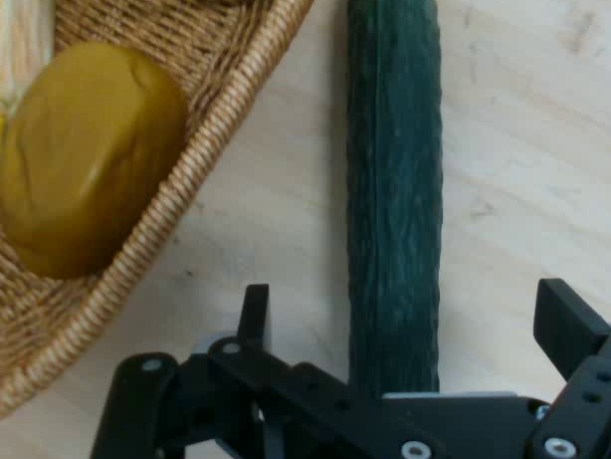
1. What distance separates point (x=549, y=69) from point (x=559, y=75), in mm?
5 millimetres
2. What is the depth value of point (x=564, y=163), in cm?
26.8 centimetres
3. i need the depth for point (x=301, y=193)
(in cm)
26.8 centimetres
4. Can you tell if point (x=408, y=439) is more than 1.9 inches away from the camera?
yes
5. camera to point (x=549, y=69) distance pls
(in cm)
27.6 centimetres
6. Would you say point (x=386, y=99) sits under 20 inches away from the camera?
yes
